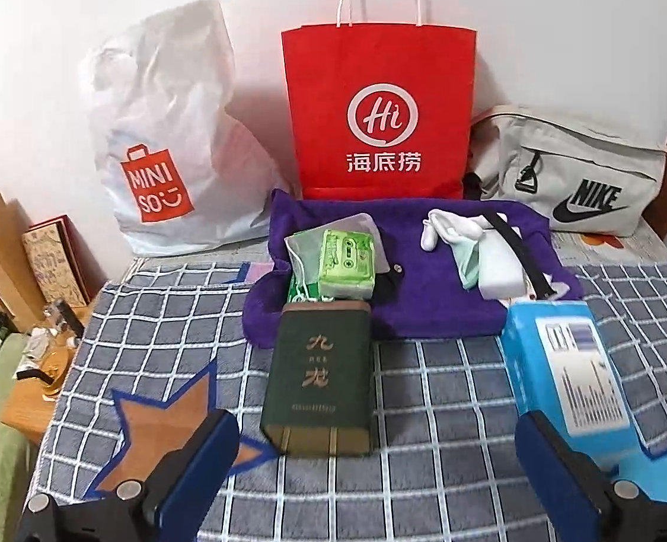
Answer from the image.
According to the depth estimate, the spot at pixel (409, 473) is 0.251m from the camera.
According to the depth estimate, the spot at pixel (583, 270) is 0.410m from the camera.
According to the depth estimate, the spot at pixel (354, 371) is 0.263m from the camera.
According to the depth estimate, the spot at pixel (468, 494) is 0.231m from the camera.
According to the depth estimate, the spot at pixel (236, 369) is 0.345m from the camera.
